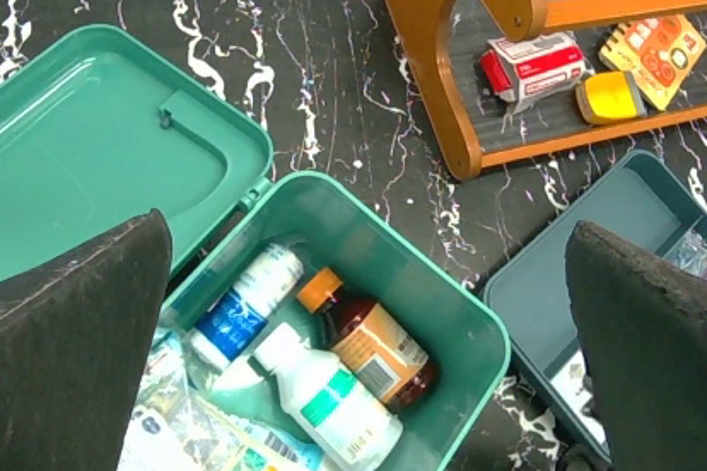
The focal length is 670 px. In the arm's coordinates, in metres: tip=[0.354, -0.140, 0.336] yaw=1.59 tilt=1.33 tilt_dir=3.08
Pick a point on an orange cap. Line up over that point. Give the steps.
Orange cap: at (325, 282)
Where the gripper would land: (232, 382)
Error right in the picture ≈ 0.051 m
Error up in the picture ≈ 0.061 m
Picture right, in the arm's axes = (cos(yaw), sin(yaw)) = (cos(1.59), sin(1.59)) = (-0.019, 1.000)
Picture up, in the arm's axes = (-sin(yaw), cos(yaw)) = (-1.000, -0.019)
Move = error right × picture right + error up × picture up = 0.051 × (-0.019, 1.000) + 0.061 × (-1.000, -0.019) = (-0.062, 0.050) m
New position = tip + move = (0.354, -0.140) + (-0.062, 0.050) = (0.292, -0.090) m
Distance to move = √((-0.062)² + 0.050²) = 0.080 m
Lined up before the move (within 0.02 m)? 0.080 ≥ 0.02, so no
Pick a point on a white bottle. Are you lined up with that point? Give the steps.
White bottle: at (321, 393)
Where the gripper would land: (232, 382)
Error right in the picture ≈ 0.050 m
Error up in the picture ≈ -0.008 m
Picture right, in the arm's axes = (cos(yaw), sin(yaw)) = (cos(1.59), sin(1.59)) = (-0.019, 1.000)
Picture up, in the arm's axes = (-sin(yaw), cos(yaw)) = (-1.000, -0.019)
Move = error right × picture right + error up × picture up = 0.050 × (-0.019, 1.000) + (-0.008) × (-1.000, -0.019) = (0.007, 0.050) m
New position = tip + move = (0.354, -0.140) + (0.007, 0.050) = (0.361, -0.090) m
Distance to move = √(0.007² + 0.050²) = 0.050 m
Lined up (within 0.02 m)? 0.050 ≥ 0.02, so no
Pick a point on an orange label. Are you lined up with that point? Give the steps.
Orange label: at (378, 350)
Where the gripper would land: (232, 382)
Error right in the picture ≈ 0.084 m
Error up in the picture ≈ 0.018 m
Picture right, in the arm's axes = (cos(yaw), sin(yaw)) = (cos(1.59), sin(1.59)) = (-0.019, 1.000)
Picture up, in the arm's axes = (-sin(yaw), cos(yaw)) = (-1.000, -0.019)
Move = error right × picture right + error up × picture up = 0.084 × (-0.019, 1.000) + 0.018 × (-1.000, -0.019) = (-0.020, 0.084) m
New position = tip + move = (0.354, -0.140) + (-0.020, 0.084) = (0.334, -0.056) m
Distance to move = √((-0.020)² + 0.084²) = 0.086 m
Lined up (within 0.02 m)? 0.086 ≥ 0.02, so no
